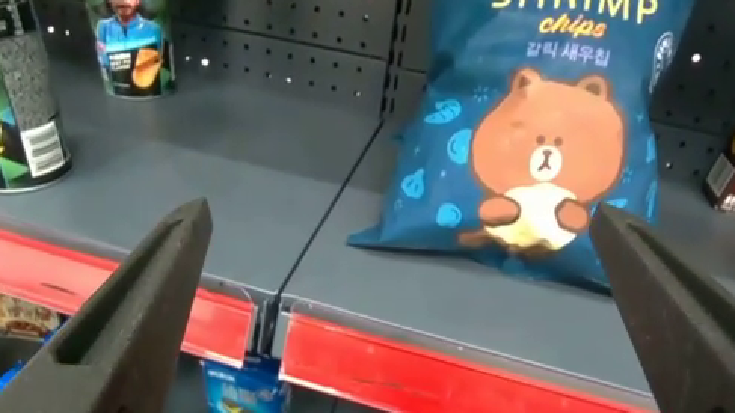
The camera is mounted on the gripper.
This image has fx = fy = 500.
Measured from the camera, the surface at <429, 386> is 0.27 m away.
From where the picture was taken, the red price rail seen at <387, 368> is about 0.27 m away.
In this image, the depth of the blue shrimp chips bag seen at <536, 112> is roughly 0.27 m.
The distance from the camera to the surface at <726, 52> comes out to 0.41 m.
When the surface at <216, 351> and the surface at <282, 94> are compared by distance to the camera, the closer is the surface at <216, 351>.
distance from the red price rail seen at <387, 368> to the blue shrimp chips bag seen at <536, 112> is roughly 0.16 m
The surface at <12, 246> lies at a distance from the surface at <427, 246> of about 0.26 m.
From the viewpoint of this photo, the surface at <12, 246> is 0.31 m away.
